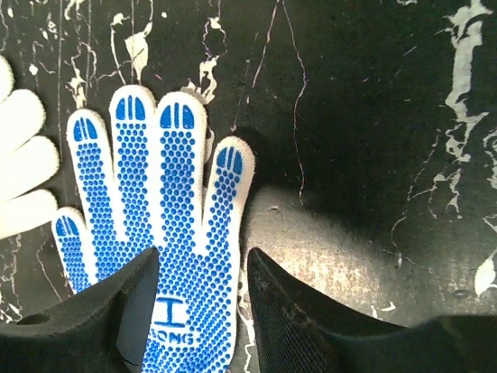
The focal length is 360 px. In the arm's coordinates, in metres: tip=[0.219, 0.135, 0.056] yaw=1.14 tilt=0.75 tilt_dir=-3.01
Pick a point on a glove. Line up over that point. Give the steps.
Glove: at (142, 204)
Where the gripper would land: (235, 232)
Offset right in the image ≈ -0.057 m
Offset up in the image ≈ 0.008 m
Image right, in the arm's axes = (cos(yaw), sin(yaw)) = (cos(1.14), sin(1.14)) = (0.418, 0.909)
Image up, in the arm's axes = (-sin(yaw), cos(yaw)) = (-0.909, 0.418)
Move = offset right × image right + offset up × image up = -0.057 × (0.418, 0.909) + 0.008 × (-0.909, 0.418) = (-0.031, -0.048) m
Goal = tip + move = (0.219, 0.135) + (-0.031, -0.048) = (0.188, 0.087) m
Length of the move = √((-0.031)² + (-0.048)²) = 0.057 m
Lined up to begin with (within 0.02 m)? 0.057 ≥ 0.02, so no
